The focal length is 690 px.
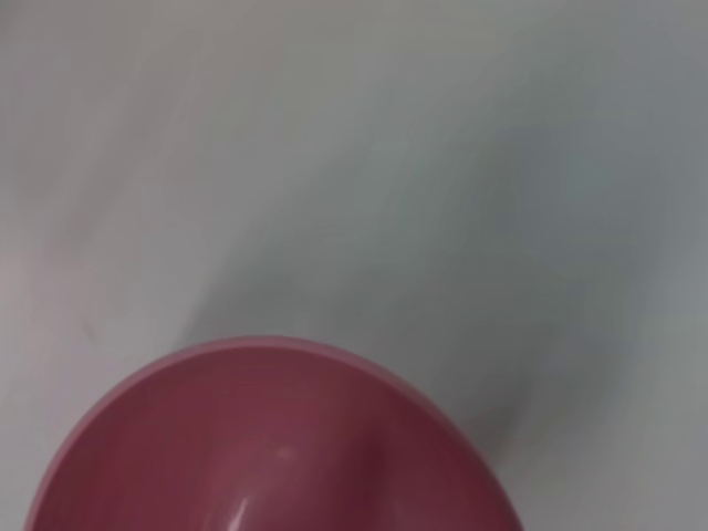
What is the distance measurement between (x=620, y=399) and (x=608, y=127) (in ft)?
0.324

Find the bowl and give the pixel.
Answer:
(266,453)

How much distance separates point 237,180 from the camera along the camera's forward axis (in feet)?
0.900

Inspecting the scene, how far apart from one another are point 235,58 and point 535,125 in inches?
4.80

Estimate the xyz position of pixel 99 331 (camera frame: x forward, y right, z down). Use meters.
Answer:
(0.276, -0.095, 0.029)

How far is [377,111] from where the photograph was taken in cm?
26.9

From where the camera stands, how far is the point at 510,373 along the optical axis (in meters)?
0.248

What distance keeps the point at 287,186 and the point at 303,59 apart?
5.2cm

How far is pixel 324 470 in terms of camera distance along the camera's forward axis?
0.235m

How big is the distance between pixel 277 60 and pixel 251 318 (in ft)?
0.341

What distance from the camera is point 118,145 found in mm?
284

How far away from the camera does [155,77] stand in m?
0.285

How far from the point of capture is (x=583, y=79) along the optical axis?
257 mm

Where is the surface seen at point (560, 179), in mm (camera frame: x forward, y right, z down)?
(257, 83, -30)

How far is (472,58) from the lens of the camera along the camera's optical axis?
264 mm
